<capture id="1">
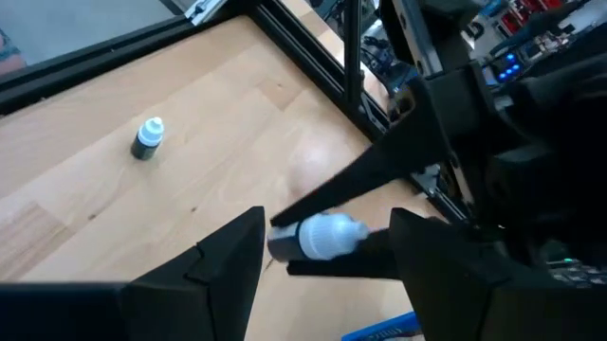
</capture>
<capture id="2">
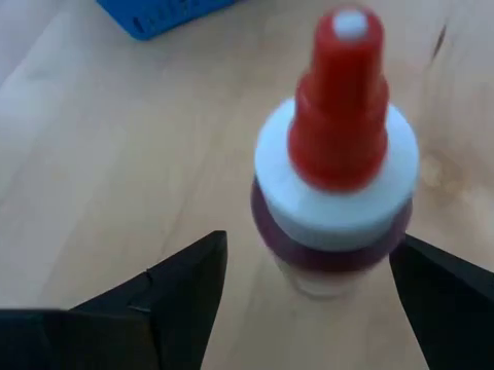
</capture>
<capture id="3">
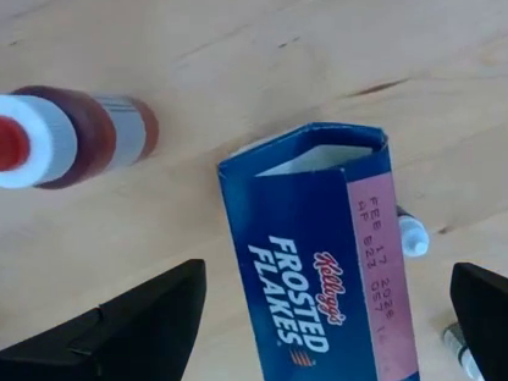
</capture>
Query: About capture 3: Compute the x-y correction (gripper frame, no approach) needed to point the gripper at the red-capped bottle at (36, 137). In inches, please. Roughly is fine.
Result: Left by 3 inches, up by 1 inch
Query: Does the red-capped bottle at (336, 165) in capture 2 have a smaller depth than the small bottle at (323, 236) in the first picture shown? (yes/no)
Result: Yes
